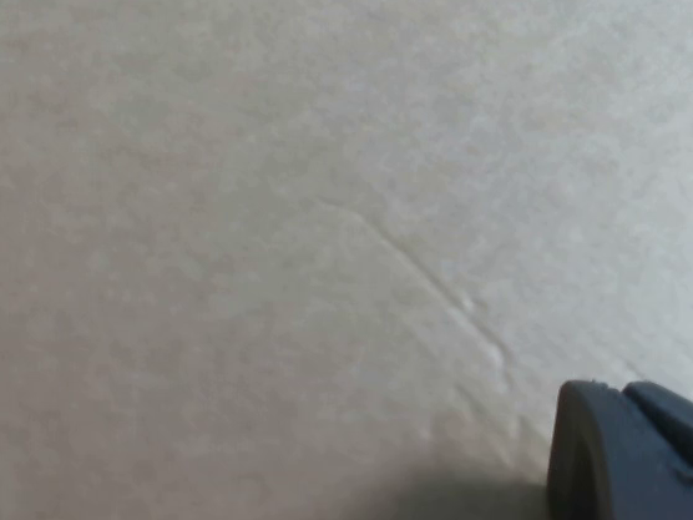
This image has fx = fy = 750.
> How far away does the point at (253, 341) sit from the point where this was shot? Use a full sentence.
The distance between the lens and the point at (253, 341) is 4.8 inches.
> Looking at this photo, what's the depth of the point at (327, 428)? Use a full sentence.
The point at (327, 428) is at a depth of 4.7 inches.
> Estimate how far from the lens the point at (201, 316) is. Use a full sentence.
Relative to the camera, the point at (201, 316) sits at a depth of 4.9 inches.
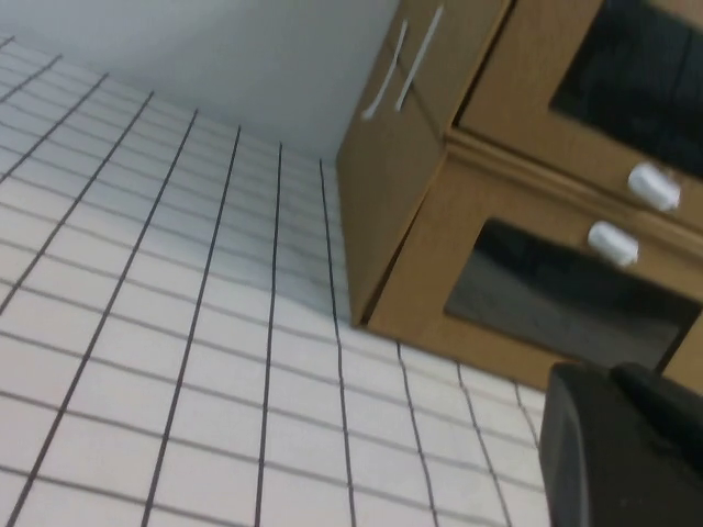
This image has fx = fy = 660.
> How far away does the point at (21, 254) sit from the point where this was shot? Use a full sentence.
The distance between the lens and the point at (21, 254) is 14.9 inches.
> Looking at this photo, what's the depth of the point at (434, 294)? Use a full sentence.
The point at (434, 294) is at a depth of 17.3 inches.
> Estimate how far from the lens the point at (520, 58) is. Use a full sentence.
Relative to the camera, the point at (520, 58) sits at a depth of 15.1 inches.
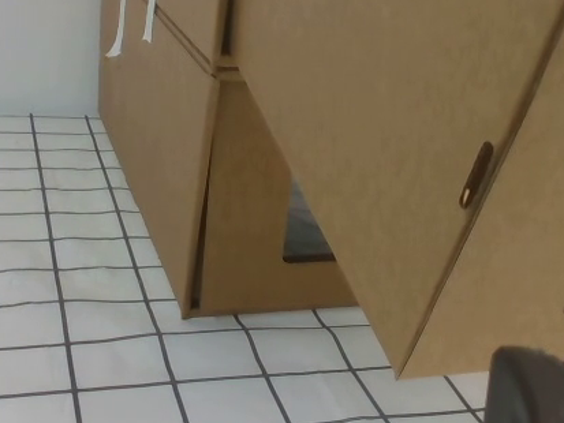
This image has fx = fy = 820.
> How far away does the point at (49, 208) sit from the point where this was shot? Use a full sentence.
The distance between the lens and the point at (49, 208) is 21.3 inches.
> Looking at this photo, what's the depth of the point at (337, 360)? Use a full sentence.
The point at (337, 360) is at a depth of 17.0 inches.
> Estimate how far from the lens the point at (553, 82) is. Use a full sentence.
Relative to the camera, the point at (553, 82) sits at a depth of 7.5 inches.
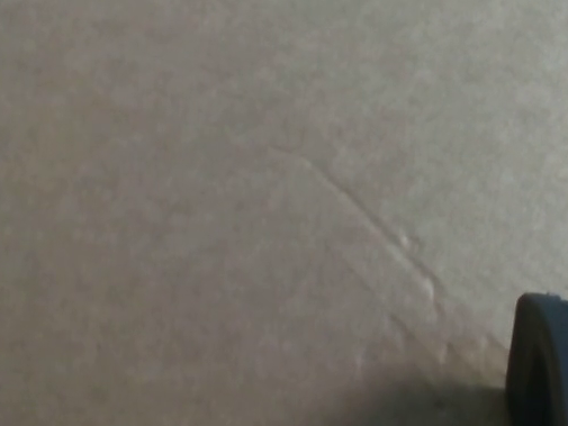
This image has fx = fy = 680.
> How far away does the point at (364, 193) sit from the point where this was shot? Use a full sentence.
The distance between the lens and the point at (364, 193) is 5.2 inches.
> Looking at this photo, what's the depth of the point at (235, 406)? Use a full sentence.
The point at (235, 406) is at a depth of 4.5 inches.
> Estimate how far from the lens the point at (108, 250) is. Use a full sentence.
Relative to the camera, the point at (108, 250) sits at a depth of 4.8 inches.
